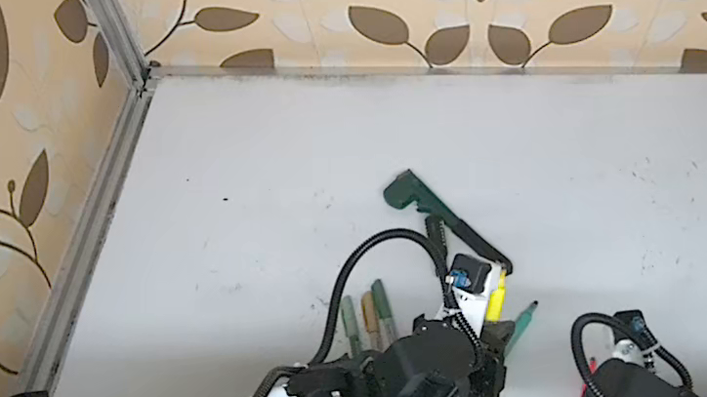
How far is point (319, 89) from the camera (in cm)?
122.0
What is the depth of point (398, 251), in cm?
72.3
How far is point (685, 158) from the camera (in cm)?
110.8
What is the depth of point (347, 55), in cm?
123.9
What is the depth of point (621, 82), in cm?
121.9
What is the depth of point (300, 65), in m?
1.258
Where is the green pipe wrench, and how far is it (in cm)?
(407, 190), 105.5 cm
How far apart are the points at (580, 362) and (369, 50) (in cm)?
74.1
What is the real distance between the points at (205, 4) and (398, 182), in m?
0.433
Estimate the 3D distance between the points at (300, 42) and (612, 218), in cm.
58.8
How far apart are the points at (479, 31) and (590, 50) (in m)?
0.193
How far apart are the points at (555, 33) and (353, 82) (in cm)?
34.9
